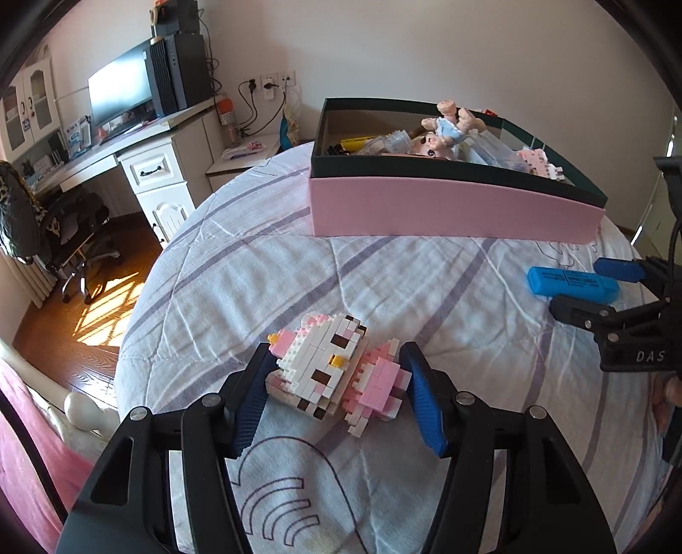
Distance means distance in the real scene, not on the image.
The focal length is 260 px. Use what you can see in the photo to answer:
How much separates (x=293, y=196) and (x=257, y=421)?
0.182 m

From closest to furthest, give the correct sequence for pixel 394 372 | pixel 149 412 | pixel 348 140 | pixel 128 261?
pixel 149 412 → pixel 394 372 → pixel 348 140 → pixel 128 261

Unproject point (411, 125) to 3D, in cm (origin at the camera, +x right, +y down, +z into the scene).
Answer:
(10.8, -22.1, 31.7)

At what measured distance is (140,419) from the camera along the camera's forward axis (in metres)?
0.058

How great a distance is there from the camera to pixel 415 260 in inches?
6.37

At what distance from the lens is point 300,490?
0.077 metres

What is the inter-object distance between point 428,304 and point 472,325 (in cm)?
2.8

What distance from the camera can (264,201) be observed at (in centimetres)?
21.1

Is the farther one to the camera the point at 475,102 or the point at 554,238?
the point at 475,102

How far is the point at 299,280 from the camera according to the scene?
0.152 meters

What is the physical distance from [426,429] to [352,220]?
0.135 metres

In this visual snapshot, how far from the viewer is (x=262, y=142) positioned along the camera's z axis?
1071 mm

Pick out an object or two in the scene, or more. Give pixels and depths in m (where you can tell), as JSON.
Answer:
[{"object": "monitor", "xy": [119, 94]}, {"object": "bedspread", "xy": [426, 298], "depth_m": 0.141}]

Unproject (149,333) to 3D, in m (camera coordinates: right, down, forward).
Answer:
(-0.111, 0.031, 0.126)

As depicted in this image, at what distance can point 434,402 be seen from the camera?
0.075 meters

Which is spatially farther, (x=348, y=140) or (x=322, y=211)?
(x=348, y=140)

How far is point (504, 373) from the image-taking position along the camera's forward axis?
0.106 metres

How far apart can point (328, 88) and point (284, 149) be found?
38.8 centimetres
